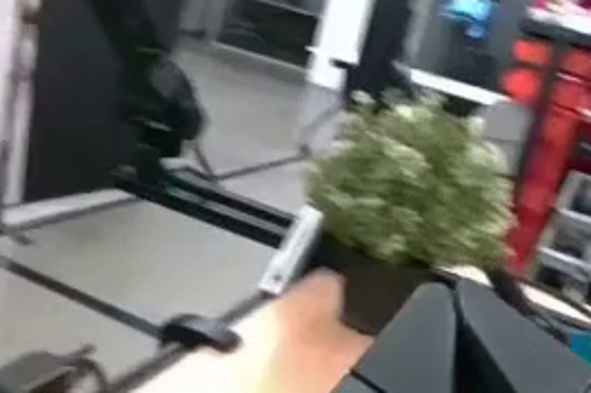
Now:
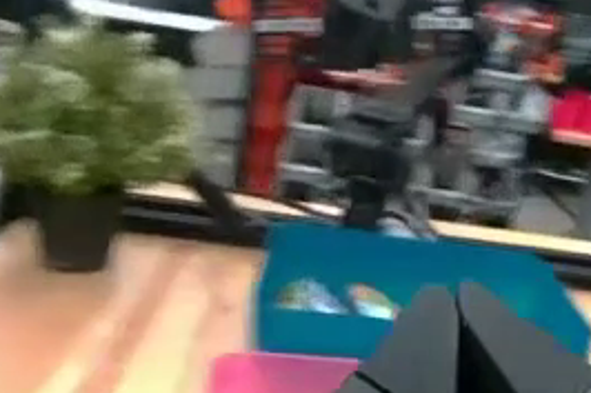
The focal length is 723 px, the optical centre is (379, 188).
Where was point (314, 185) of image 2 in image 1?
[569, 275]
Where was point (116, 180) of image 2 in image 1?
[429, 257]
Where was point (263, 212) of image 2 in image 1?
[551, 311]
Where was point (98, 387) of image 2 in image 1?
out of view
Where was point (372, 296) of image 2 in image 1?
out of view
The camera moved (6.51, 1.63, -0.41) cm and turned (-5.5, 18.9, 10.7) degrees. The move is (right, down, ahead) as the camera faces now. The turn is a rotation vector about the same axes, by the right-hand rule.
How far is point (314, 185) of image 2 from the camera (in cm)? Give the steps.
Match in image 1: (569, 275)
Lens distortion: small
Without the rotation = (569, 275) rotated by (5.5, -18.9, -10.7) degrees = (333, 190)
Disparity in x = 333 - 314 = 19 px
Pixels from centre = 333 - 379 = -46 px
Depth = (focal length · move right - pixels from centre · move ahead) / disparity = (723 · 6.51 - (-46) · (-0.41)) / 19 = (4706.73 - 18.86) / 19 = 4687.87 / 19 = 246.7 cm
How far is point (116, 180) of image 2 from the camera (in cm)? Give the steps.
Match in image 1: (429, 257)
Lens distortion: small
Without the rotation = (429, 257) rotated by (5.5, -18.9, -10.7) degrees = (193, 200)
Disparity in x = 193 - 116 = 77 px
Pixels from centre = 193 - 379 = -186 px
Depth = (focal length · move right - pixels from centre · move ahead) / disparity = (723 · 6.51 - (-186) · (-0.41)) / 77 = (4706.73 - 76.26) / 77 = 4630.47 / 77 = 60.1 cm
